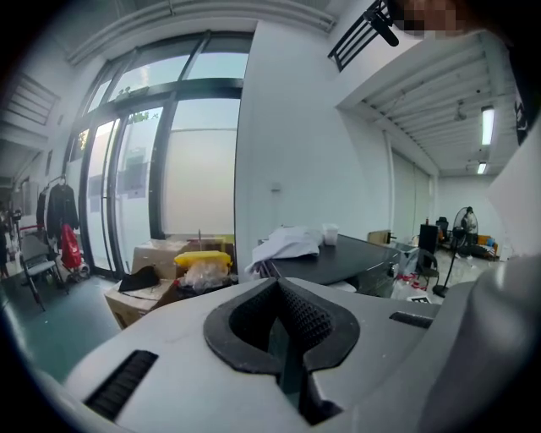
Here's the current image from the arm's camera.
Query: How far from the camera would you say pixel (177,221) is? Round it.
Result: Around 1.2 metres.
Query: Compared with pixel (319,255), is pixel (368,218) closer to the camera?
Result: No.
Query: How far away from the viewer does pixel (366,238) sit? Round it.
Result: Around 1.5 metres.
